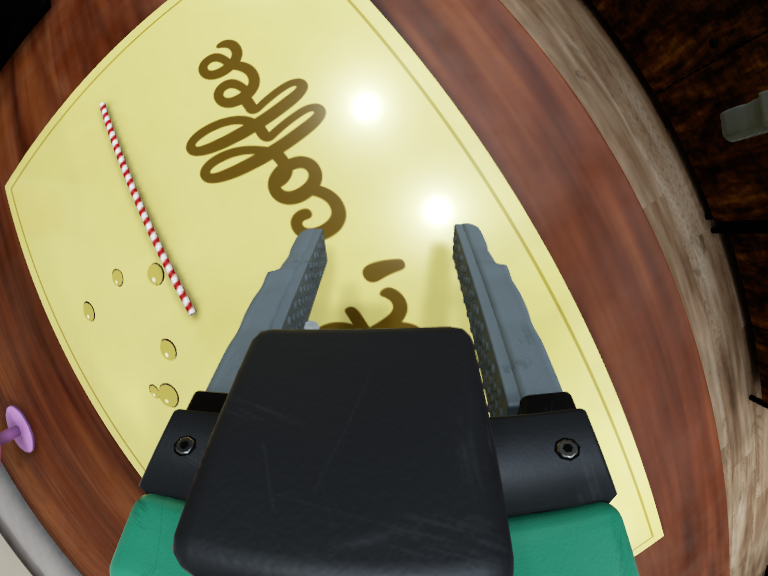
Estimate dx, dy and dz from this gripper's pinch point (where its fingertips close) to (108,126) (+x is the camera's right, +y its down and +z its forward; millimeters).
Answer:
(-220, -107, 57)

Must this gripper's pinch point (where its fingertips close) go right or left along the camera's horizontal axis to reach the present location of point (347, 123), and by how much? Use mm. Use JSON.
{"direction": "left", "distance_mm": 25}

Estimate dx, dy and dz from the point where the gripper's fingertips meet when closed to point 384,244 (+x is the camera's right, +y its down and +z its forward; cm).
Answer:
(-0.2, -0.6, 6.2)

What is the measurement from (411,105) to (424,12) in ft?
0.26

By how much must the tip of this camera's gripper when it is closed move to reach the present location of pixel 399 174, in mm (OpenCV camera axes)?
(7, -49, 57)

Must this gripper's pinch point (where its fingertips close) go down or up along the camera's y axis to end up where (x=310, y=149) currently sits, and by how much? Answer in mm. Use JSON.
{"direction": "up", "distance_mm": 67}

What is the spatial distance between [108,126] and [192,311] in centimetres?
16.8

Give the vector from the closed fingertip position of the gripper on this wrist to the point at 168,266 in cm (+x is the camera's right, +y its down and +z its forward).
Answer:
(-15.2, 0.5, 6.6)

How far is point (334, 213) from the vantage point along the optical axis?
22.9 centimetres

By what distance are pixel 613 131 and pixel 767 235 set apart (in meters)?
0.65

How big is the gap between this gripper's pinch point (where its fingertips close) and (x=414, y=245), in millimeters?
64

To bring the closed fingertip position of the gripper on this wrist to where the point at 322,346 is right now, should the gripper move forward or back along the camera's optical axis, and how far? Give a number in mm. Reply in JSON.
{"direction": "back", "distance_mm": 119}

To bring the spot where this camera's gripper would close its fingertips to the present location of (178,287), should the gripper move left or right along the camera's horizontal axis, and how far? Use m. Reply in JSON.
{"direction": "left", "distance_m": 0.144}

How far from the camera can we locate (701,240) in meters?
1.06

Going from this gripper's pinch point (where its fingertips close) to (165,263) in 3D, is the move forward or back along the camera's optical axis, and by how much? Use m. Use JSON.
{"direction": "forward", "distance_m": 0.066}

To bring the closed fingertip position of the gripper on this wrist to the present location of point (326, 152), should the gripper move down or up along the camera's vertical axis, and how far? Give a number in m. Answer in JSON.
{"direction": "up", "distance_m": 0.065}

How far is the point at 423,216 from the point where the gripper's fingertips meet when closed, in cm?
6.7

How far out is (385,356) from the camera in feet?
0.15

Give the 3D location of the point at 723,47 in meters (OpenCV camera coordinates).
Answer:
(0.902, -0.639, 0.565)

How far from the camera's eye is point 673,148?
40.57 inches
